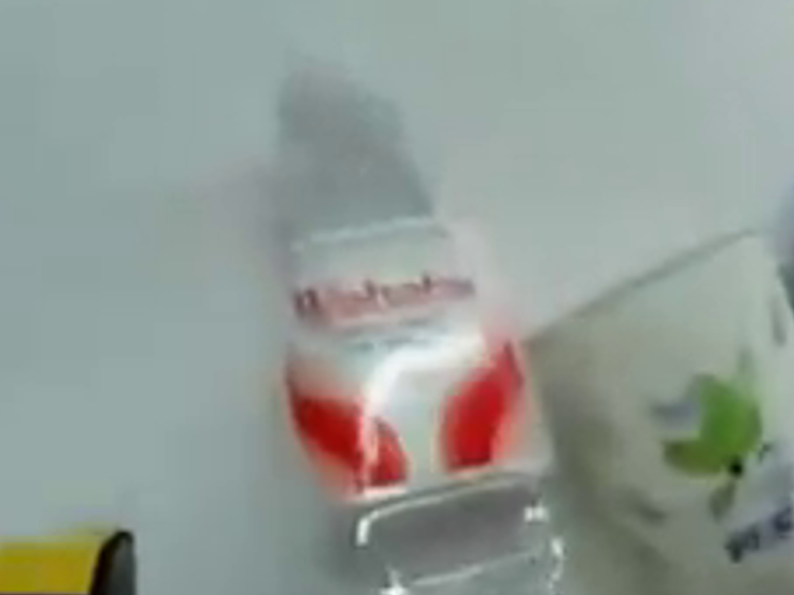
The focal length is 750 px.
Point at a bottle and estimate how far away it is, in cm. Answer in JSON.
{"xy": [414, 400], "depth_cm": 13.4}
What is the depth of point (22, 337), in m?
0.173
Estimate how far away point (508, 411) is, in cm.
13.9
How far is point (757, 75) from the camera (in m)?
0.301
